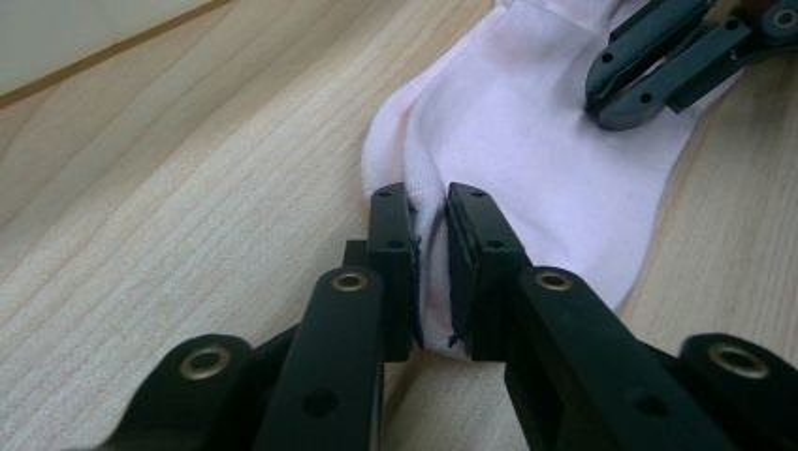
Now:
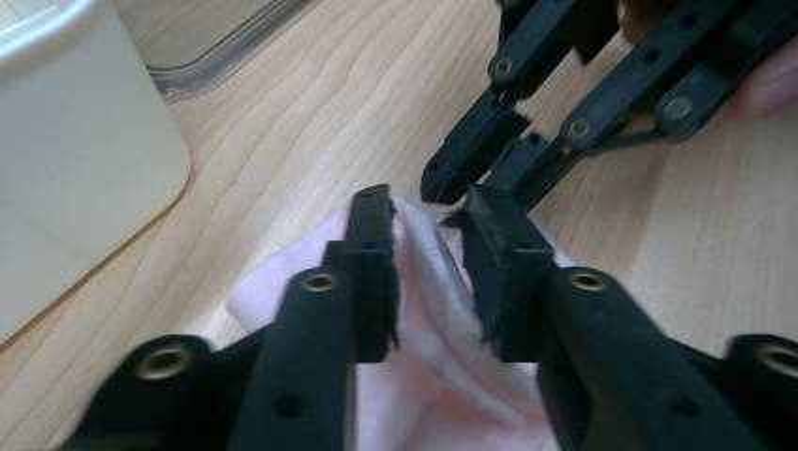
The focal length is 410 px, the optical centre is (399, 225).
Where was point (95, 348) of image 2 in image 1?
[264, 41]
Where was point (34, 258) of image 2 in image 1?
out of view
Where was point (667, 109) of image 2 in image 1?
moved
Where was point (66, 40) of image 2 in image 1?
out of view
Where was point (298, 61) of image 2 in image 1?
out of view
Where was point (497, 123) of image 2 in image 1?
moved
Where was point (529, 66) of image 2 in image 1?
moved
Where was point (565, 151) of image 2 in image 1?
moved
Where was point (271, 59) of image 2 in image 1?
out of view
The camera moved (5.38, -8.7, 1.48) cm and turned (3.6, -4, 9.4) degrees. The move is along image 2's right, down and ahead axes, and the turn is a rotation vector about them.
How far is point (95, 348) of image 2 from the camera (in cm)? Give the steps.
In image 1: (264, 41)
Lens distortion: small
With the camera's turn undone = (264, 41) rotated by (-3.6, 4, -9.4) degrees = (273, 96)
Disparity in y = 96 − 348 = -252 px
Pixels from centre = 96 − 225 = -129 px
Depth = (focal length × move down − pixels from centre × move ahead) / disparity = (410 × (-8.7) − (-129) × 1.48) / (-252) = (-3567 − (-190.92)) / (-252) = -3376.08 / (-252) = 13.4 cm
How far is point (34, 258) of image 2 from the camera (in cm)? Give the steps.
In image 1: out of view, so can't triangulate
Estimated depth ≈ 12.1 cm
